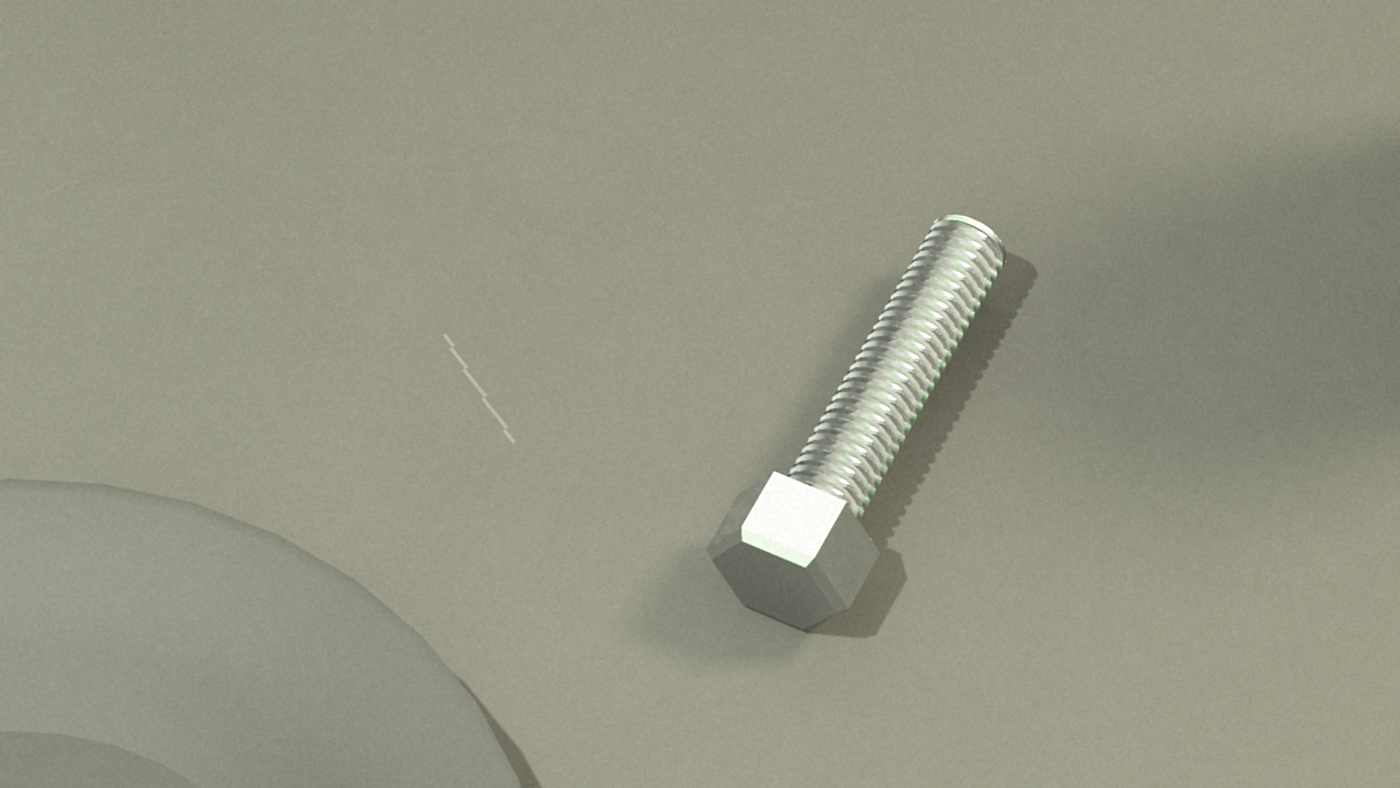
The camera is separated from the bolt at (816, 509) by 91.6 centimeters.
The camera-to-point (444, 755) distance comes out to 89.5 centimeters.
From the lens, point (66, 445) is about 95.4 centimeters away.
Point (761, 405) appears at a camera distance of 95.9 centimeters.
